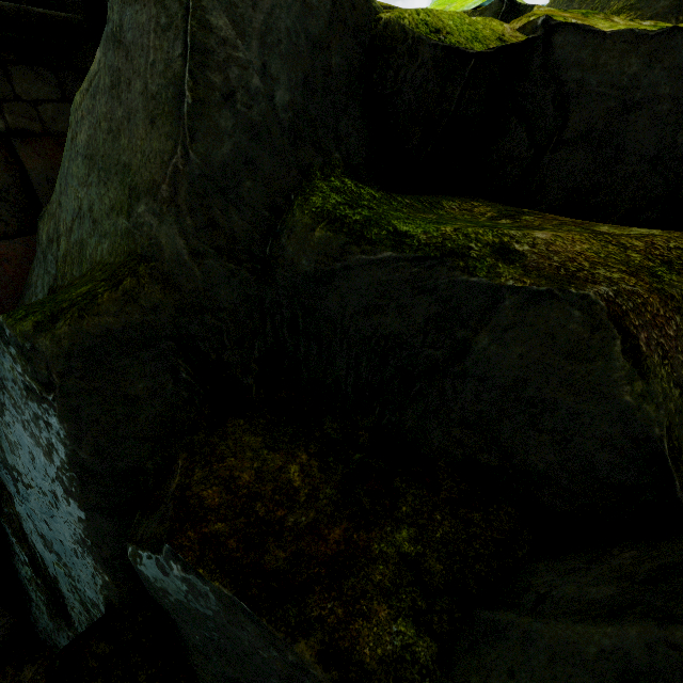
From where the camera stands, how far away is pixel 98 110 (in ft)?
6.54

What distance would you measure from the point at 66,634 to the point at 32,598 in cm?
65

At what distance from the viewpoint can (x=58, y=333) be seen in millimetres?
1627

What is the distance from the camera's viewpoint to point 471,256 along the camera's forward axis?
141 centimetres

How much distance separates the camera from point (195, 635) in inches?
74.5

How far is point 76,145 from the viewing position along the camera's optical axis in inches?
88.6

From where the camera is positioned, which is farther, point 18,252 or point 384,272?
point 18,252

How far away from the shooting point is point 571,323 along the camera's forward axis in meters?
1.27

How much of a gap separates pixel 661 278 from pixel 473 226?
76 cm

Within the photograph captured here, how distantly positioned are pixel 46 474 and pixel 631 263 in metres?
3.33

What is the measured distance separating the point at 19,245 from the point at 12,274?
30cm

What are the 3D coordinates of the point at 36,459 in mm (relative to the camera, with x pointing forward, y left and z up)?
(2148, 1917, -742)

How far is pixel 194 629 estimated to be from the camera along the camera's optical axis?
6.06 ft

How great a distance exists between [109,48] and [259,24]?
92cm

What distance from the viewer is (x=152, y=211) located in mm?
1747

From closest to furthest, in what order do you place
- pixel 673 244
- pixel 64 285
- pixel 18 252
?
pixel 673 244
pixel 64 285
pixel 18 252

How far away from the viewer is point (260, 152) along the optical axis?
1764 millimetres

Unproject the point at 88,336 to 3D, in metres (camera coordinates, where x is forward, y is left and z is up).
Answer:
(1.66, 1.23, 0.02)

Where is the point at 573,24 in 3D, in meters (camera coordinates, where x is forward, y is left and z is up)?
(2.11, -1.43, 1.96)

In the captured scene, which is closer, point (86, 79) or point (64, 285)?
point (86, 79)

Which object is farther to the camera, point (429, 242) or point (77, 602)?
point (77, 602)

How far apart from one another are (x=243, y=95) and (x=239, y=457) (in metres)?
1.78

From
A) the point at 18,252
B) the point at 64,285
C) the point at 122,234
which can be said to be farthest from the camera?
the point at 18,252
